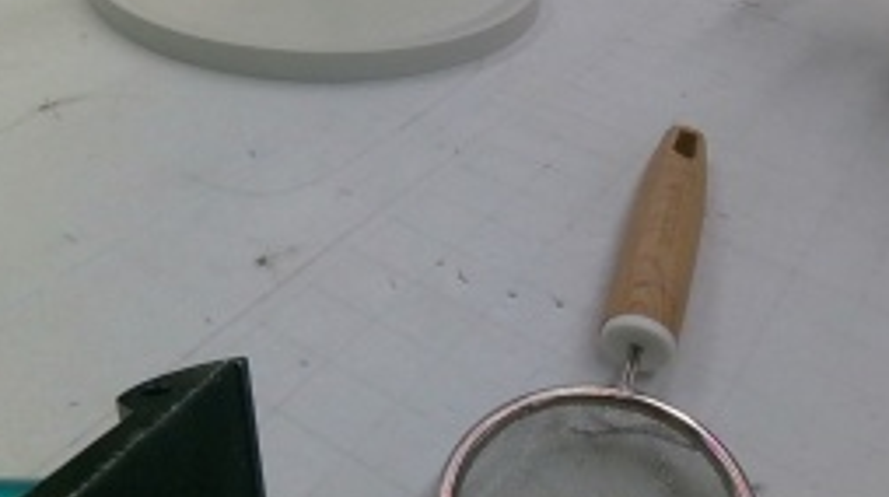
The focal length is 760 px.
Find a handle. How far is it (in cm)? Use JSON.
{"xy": [638, 327], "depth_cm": 20.0}
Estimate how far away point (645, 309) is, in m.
0.204
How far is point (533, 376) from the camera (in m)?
0.209
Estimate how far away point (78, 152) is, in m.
0.253
